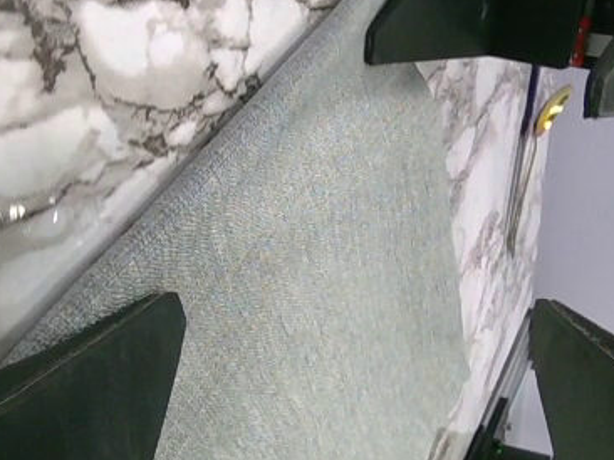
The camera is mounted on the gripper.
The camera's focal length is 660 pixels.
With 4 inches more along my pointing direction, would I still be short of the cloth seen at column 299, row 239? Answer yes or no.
no

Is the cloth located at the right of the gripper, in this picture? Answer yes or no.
no

